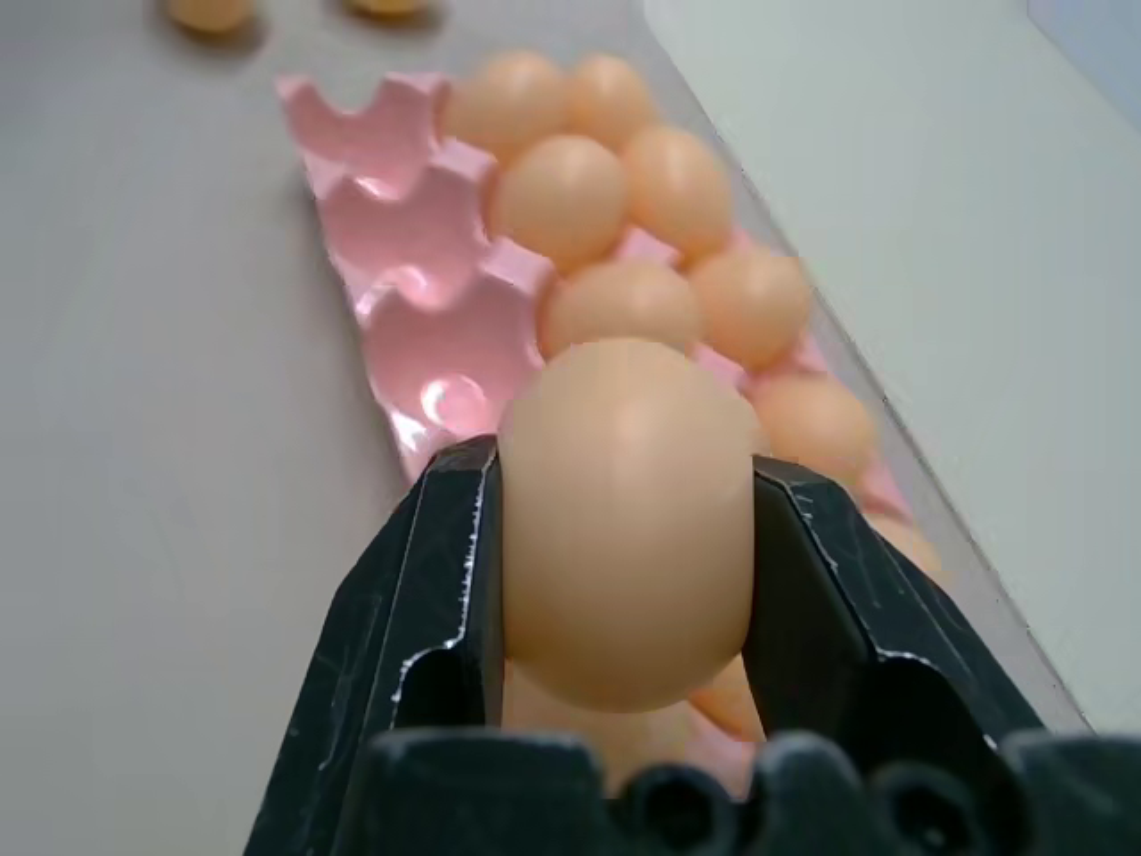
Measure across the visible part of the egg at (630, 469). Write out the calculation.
Real size ~ 4.8 cm
Edges: (630, 339), (630, 710)
Apparent size = 710 - 339 = 371 px
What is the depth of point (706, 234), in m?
0.232
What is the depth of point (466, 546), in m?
0.069
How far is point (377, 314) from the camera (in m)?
0.183
